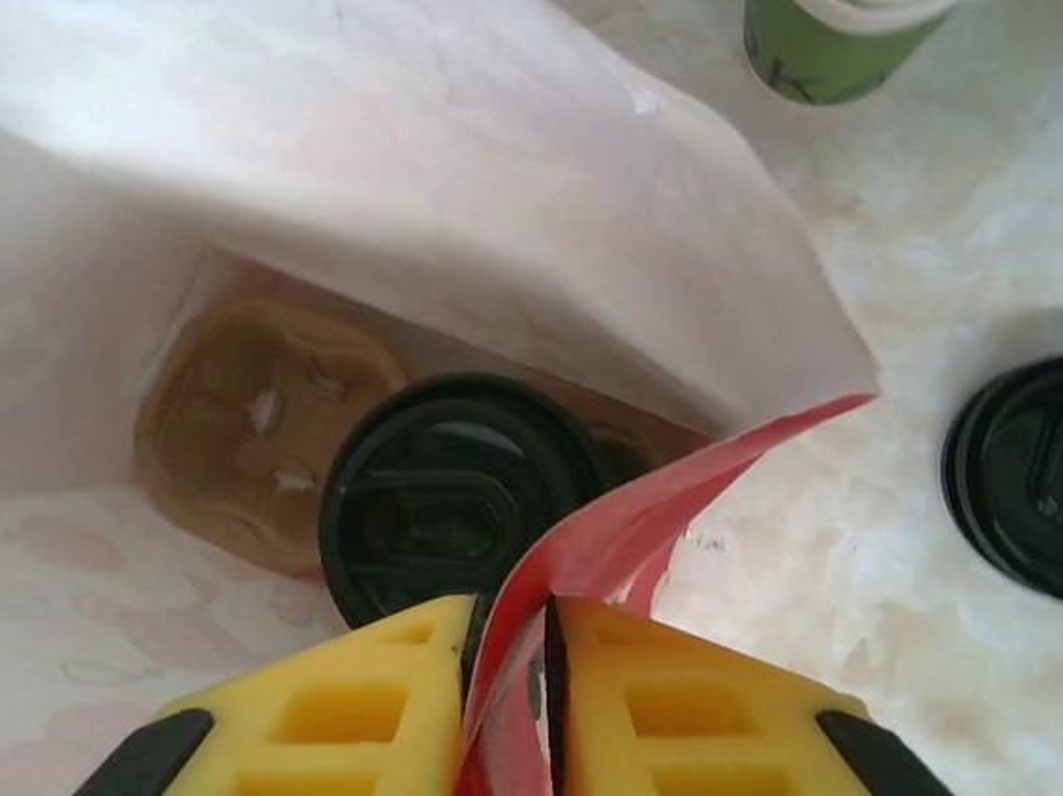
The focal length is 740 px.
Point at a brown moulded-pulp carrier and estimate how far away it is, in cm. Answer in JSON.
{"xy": [258, 423], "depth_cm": 29.0}
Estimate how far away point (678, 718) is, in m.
0.072
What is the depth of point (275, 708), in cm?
6.6
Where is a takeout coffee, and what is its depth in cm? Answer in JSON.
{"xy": [457, 517], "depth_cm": 18.9}
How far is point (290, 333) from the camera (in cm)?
27.9
